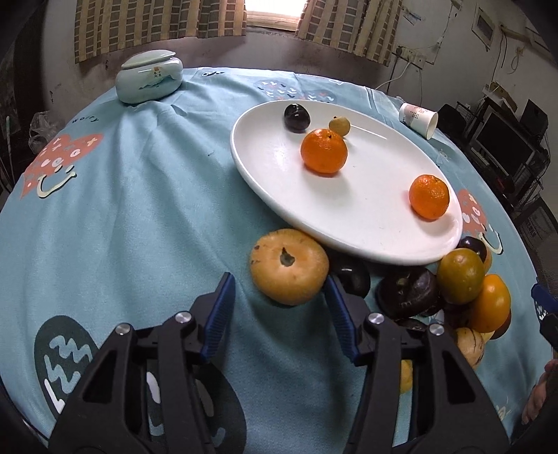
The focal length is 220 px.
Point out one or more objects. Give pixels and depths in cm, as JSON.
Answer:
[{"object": "tan fruit", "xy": [289, 265], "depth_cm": 11.0}, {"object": "plate", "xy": [349, 224], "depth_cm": 16.4}]

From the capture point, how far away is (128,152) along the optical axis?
181mm

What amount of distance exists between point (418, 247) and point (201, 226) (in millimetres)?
174

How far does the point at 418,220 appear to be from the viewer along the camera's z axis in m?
0.183

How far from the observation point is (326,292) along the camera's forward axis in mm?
114

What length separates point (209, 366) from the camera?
9.1cm

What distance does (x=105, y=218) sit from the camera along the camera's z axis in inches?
5.17

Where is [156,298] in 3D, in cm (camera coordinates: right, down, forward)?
(-7.3, 4.6, 10.8)

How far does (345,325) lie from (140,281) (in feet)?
0.394

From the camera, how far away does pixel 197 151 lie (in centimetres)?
19.8

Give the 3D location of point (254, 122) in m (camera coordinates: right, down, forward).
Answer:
(-0.025, -0.104, 0.209)

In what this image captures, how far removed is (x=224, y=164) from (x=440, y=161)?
37.3cm

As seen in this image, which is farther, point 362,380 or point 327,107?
point 327,107

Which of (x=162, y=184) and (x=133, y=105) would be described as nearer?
(x=162, y=184)

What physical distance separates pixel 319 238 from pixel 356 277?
0.034 metres

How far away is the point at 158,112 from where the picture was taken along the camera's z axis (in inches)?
9.62

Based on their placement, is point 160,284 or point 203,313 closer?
point 203,313

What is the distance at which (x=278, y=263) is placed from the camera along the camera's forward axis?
11.1 centimetres
